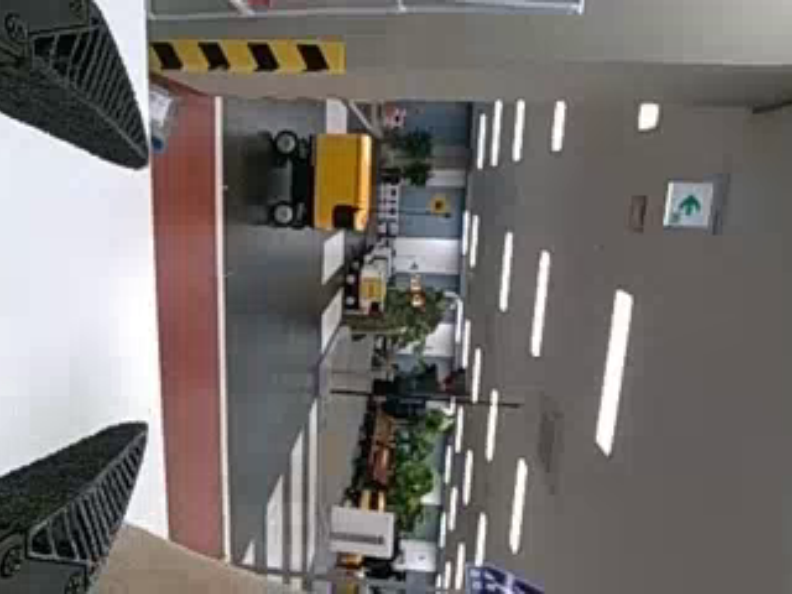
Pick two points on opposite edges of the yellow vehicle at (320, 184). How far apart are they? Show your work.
Actual size ≈ 70.8 cm
Opposite edges: (319, 228), (322, 134)
Size in pixels = √((322 - 319)² + (228 - 134)²) = 94 px
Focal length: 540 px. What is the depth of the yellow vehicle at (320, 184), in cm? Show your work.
Depth = focal length × actual size / size in pixels = 540 × 70.8 / 94 = 406.7 cm
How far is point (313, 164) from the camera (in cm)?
416.5
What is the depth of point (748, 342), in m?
2.52
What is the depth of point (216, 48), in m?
1.99
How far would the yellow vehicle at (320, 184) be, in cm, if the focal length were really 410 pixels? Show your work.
Depth = focal length × actual size / size in pixels = 410 × 70.8 / 94 = 308.8 cm
